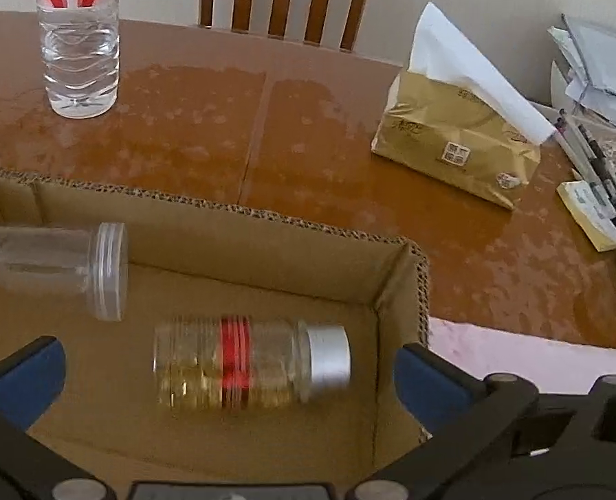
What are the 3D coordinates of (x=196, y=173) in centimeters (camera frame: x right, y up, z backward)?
(-8.1, 5.7, -36.9)

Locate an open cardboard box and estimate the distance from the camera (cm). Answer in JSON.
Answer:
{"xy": [411, 284], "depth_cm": 25.7}

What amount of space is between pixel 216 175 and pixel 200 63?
151 millimetres

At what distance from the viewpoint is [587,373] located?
32.2 cm

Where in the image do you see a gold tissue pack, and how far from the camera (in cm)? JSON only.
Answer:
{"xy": [456, 147], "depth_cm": 38.1}

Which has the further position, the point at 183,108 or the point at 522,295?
the point at 183,108

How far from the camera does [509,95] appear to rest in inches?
12.86

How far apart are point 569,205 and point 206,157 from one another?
32.3 cm

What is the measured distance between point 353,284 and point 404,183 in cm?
14.1

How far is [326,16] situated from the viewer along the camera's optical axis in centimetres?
105.6

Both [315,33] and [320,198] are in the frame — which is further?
[315,33]

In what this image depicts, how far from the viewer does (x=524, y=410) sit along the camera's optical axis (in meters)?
0.08

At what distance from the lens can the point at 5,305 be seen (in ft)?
0.84

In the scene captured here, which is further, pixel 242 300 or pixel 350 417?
pixel 242 300

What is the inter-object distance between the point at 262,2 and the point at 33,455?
44.58 inches

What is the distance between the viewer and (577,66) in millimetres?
905

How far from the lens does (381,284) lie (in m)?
0.29

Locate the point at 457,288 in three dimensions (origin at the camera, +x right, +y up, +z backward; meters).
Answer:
(0.106, -0.027, -0.350)

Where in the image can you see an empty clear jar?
[43,267]

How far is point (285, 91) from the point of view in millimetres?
452
